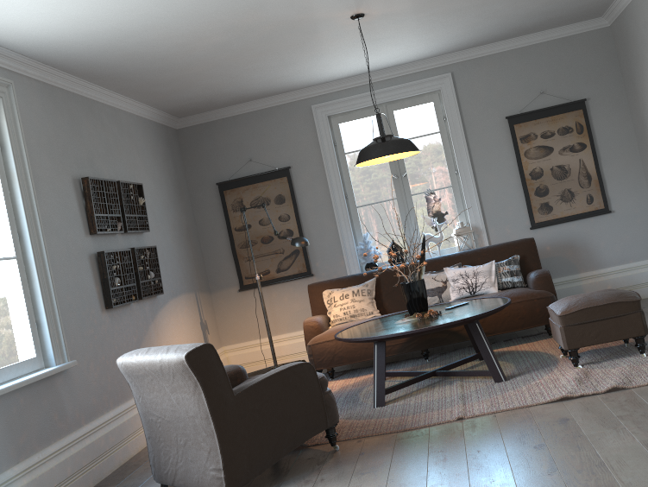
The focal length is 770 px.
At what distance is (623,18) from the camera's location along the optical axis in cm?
681

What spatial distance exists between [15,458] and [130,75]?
3.00 meters

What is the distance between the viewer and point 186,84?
6.54m

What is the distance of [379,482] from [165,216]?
4.12 metres

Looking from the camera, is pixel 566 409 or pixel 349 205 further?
pixel 349 205

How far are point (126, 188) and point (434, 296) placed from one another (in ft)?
9.09

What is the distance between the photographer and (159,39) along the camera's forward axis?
5.17 metres

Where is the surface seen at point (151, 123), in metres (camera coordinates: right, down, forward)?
(-1.63, -1.14, 7.26)

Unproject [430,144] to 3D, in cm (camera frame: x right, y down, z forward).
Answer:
(107, -99, 762)

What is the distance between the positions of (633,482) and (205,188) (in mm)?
5751

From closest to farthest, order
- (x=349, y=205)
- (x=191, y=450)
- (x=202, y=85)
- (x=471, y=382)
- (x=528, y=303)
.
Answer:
(x=191, y=450) → (x=471, y=382) → (x=528, y=303) → (x=202, y=85) → (x=349, y=205)

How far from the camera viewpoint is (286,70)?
6765 mm

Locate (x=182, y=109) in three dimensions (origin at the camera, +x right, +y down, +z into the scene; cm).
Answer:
(-138, -131, 748)

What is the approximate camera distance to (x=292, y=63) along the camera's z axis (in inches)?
258

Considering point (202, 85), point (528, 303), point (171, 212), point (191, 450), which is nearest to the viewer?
point (191, 450)

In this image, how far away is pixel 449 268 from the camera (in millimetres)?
6754

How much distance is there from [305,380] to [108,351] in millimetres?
1892

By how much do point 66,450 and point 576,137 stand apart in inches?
209

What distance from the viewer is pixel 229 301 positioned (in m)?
7.93

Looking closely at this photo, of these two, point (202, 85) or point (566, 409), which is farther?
point (202, 85)

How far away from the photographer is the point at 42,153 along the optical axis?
5103 millimetres

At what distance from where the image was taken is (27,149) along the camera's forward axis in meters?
4.83

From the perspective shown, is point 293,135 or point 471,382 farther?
point 293,135
